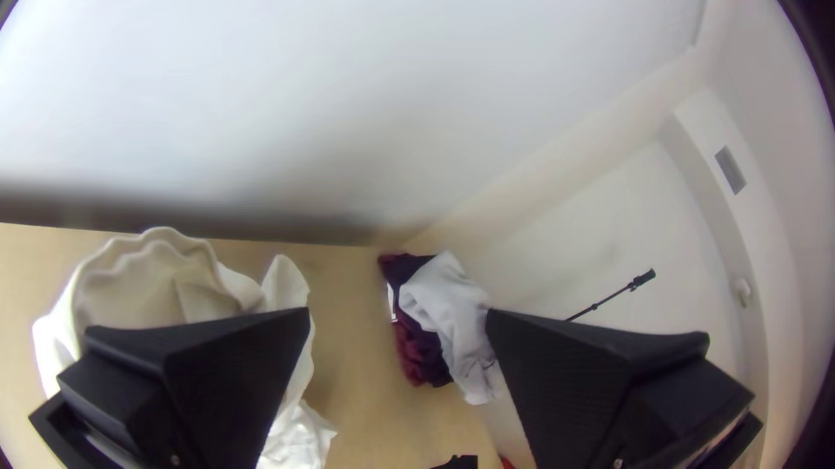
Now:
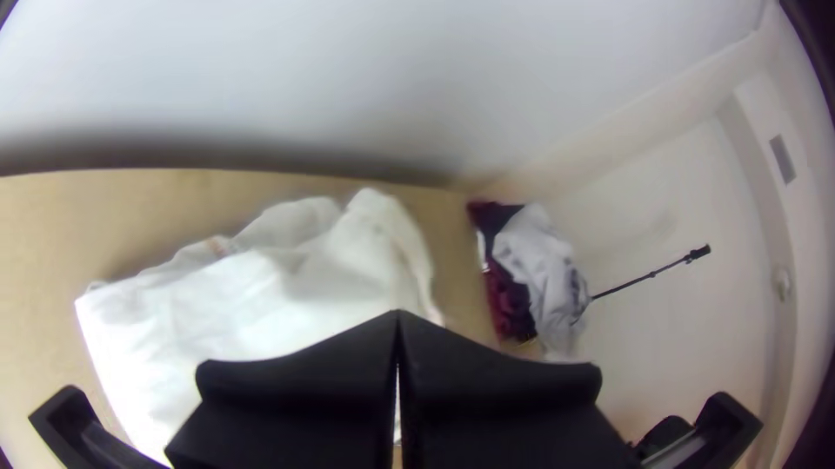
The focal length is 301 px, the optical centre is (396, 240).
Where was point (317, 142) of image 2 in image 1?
[233, 204]
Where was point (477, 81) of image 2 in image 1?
[378, 139]
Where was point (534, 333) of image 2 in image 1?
[449, 378]
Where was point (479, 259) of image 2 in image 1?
[389, 309]
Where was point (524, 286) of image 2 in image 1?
[434, 333]
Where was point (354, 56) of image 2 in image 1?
[253, 128]
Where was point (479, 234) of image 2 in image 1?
[388, 285]
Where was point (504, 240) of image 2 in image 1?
[408, 291]
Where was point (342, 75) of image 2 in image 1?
[245, 145]
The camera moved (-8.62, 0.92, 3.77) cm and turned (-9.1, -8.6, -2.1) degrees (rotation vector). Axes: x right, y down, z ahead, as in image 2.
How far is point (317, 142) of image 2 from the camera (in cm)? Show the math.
Match in image 1: (233, 204)
Lens distortion: too large to triangulate
Depth by eye: about 47.1 cm
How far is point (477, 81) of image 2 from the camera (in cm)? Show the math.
Match in image 1: (378, 139)
Lens distortion: too large to triangulate
Depth by eye: about 44.2 cm
